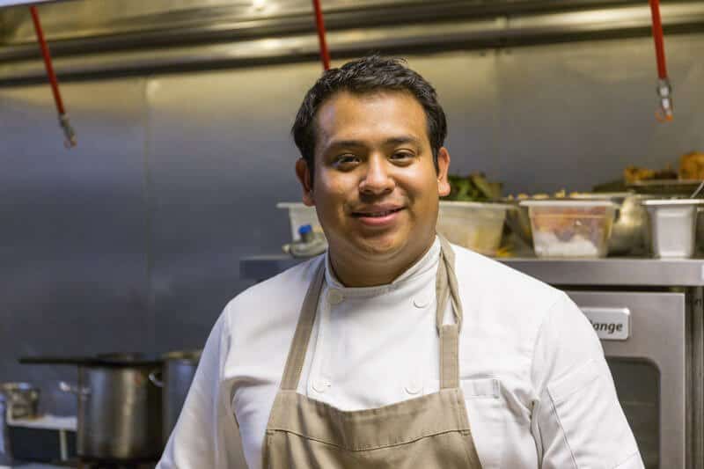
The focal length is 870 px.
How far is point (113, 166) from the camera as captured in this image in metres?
3.52

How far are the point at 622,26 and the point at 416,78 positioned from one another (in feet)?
4.74

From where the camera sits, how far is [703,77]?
8.99ft

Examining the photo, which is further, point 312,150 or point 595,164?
point 595,164

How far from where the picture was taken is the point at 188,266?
341cm

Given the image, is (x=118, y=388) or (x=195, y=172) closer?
(x=118, y=388)

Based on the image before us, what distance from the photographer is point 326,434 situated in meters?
1.56

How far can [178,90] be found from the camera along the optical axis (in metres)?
3.41

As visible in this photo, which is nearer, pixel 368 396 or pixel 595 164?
pixel 368 396

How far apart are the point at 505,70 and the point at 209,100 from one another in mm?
1151

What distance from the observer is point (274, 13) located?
3186mm

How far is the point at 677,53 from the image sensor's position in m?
2.76

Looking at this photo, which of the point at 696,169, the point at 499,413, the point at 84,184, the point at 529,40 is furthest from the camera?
the point at 84,184

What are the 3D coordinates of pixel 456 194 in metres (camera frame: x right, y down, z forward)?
(0.30, -0.11, 2.46)

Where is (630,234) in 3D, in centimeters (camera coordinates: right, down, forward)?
(74, 0, 230)

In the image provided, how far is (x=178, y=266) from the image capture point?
342 cm

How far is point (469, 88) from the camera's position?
9.91 ft

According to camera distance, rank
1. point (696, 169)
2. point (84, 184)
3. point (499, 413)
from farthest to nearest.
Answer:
point (84, 184) → point (696, 169) → point (499, 413)

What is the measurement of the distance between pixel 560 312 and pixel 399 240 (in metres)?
0.32

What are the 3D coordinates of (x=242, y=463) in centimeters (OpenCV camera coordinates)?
(-22, 46, 173)

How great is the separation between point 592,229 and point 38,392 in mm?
2330

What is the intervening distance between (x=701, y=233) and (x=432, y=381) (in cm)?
104

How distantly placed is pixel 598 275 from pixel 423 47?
1.25 meters
